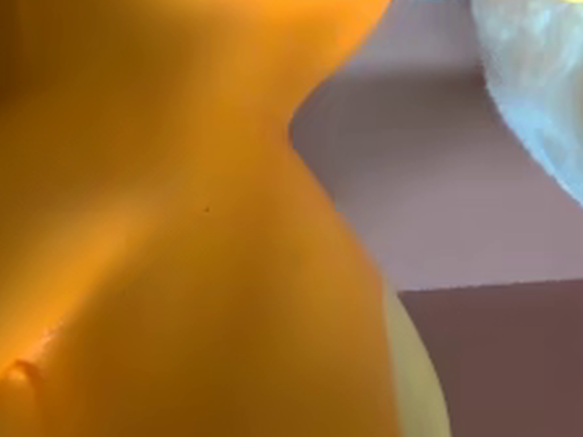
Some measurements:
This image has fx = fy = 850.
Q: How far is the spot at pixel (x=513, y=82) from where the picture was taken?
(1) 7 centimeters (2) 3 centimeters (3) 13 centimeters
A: (3) 13 centimeters
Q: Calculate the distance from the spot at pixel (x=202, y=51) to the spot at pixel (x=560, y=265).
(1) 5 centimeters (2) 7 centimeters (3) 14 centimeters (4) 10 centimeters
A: (3) 14 centimeters
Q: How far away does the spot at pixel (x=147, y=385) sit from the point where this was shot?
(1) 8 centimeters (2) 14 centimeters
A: (1) 8 centimeters
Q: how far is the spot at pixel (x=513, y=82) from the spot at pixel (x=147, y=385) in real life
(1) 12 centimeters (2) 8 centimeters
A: (2) 8 centimeters
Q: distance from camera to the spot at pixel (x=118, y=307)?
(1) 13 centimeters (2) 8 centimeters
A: (2) 8 centimeters
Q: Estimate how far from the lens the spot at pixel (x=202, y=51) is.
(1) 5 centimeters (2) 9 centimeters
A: (2) 9 centimeters
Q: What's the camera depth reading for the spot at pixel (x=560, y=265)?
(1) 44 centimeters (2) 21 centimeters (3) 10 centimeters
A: (2) 21 centimeters
